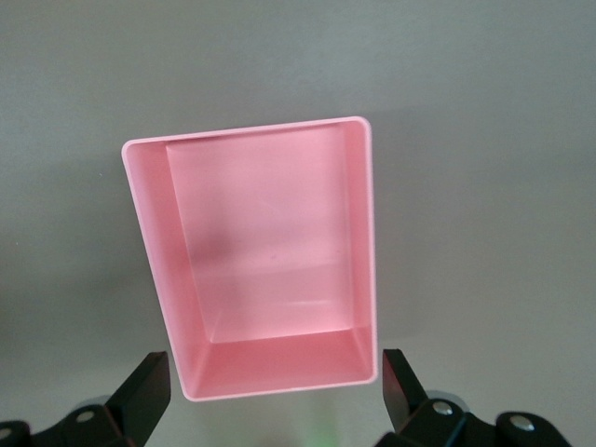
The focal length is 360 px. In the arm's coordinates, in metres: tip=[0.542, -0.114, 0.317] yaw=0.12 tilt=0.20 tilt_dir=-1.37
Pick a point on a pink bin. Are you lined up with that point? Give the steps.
Pink bin: pixel (255, 214)
Going straight down, the gripper lands at: (284, 194)
Offset right in the picture: about -0.038 m
Offset up in the picture: about -0.027 m
Picture right, in the arm's axes = (cos(yaw), sin(yaw)) = (cos(0.12), sin(0.12)) = (0.993, 0.120)
Picture up, in the arm's axes = (-sin(yaw), cos(yaw)) = (-0.120, 0.993)
Move = offset right * picture right + offset up * picture up = -0.038 * (0.993, 0.120) + (-0.027) * (-0.120, 0.993) = (-0.034, -0.031) m
Goal = tip + move = (0.542, -0.114) + (-0.034, -0.031) = (0.508, -0.145) m
Length of the move = sqrt((-0.034)^2 + (-0.031)^2) = 0.046 m
Lined up (within 0.02 m)? 0.046 >= 0.02, so no
